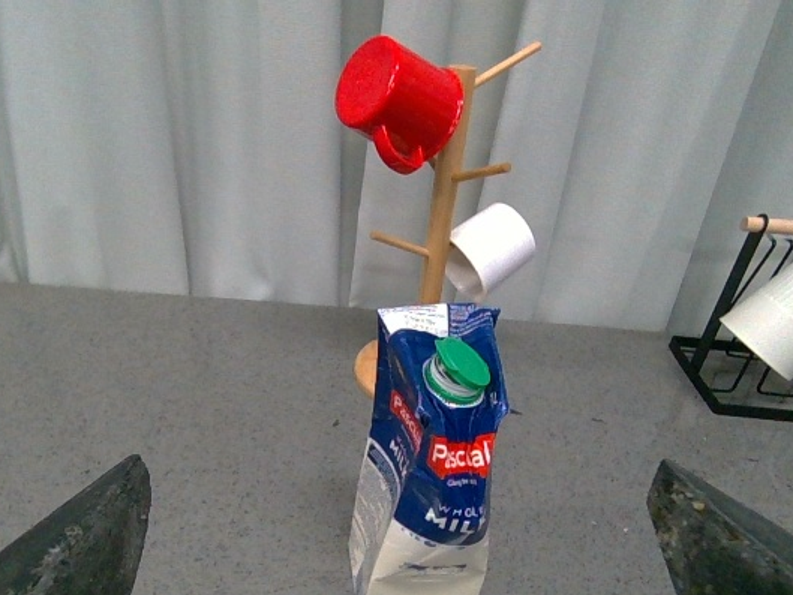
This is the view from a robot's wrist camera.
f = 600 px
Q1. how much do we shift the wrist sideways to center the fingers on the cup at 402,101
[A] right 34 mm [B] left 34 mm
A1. [A] right 34 mm

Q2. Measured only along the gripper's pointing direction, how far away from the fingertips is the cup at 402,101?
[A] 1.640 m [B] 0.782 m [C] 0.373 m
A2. [C] 0.373 m

